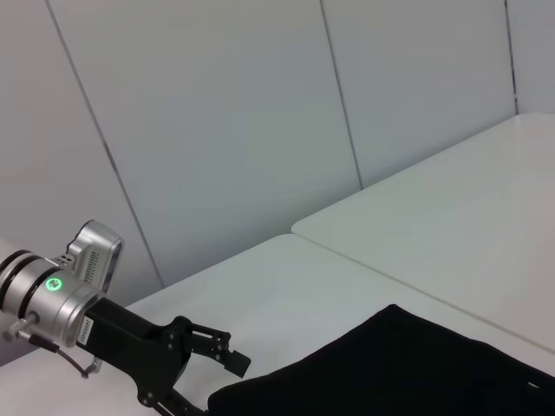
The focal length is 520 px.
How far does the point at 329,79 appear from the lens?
2.955 feet

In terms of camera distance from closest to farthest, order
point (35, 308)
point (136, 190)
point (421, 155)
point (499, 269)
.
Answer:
1. point (35, 308)
2. point (499, 269)
3. point (136, 190)
4. point (421, 155)

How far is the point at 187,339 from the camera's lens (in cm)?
44.8

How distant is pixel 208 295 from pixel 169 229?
169 mm

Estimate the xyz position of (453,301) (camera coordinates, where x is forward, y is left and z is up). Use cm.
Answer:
(57.0, -18.5, -9.9)

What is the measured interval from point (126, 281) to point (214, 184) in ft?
0.693

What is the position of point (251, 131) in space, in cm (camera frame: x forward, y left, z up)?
(86.9, 5.1, 12.9)

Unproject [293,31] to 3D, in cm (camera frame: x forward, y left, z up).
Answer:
(85.3, -1.7, 28.7)

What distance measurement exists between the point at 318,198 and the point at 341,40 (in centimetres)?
27.4

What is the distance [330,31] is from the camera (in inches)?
34.60

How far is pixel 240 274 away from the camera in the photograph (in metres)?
0.772

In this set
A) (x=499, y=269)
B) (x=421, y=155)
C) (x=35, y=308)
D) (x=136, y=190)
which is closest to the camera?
(x=35, y=308)

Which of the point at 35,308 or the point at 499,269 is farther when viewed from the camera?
the point at 499,269

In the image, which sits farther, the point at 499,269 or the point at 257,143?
the point at 257,143

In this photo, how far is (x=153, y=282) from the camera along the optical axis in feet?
2.843

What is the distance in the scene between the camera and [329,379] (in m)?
0.503

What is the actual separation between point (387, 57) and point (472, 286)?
19.57 inches

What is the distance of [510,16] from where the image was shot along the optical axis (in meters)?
1.007

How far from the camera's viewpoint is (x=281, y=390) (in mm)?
507

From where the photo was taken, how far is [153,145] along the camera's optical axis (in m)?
0.813

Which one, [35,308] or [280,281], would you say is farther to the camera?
[280,281]

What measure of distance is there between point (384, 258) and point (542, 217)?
0.209 metres

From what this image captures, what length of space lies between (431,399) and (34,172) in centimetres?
60.9
